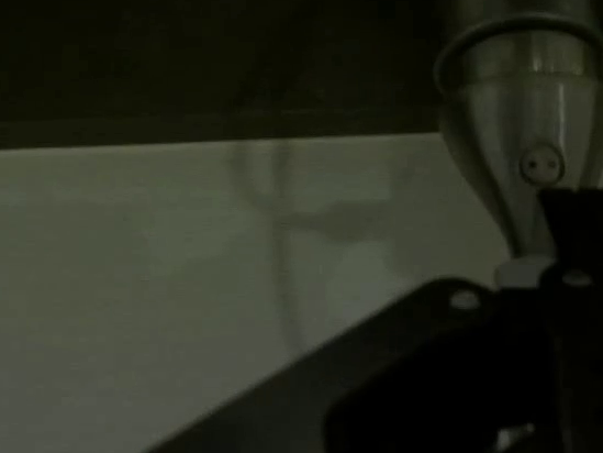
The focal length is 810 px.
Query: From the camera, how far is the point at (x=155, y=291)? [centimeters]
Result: 32.4
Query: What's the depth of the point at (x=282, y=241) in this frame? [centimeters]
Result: 32.2
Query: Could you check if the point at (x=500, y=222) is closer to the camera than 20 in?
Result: yes
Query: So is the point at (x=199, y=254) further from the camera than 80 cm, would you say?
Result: no
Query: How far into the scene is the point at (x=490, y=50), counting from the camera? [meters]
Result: 0.203
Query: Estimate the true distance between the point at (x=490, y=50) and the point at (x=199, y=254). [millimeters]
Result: 160
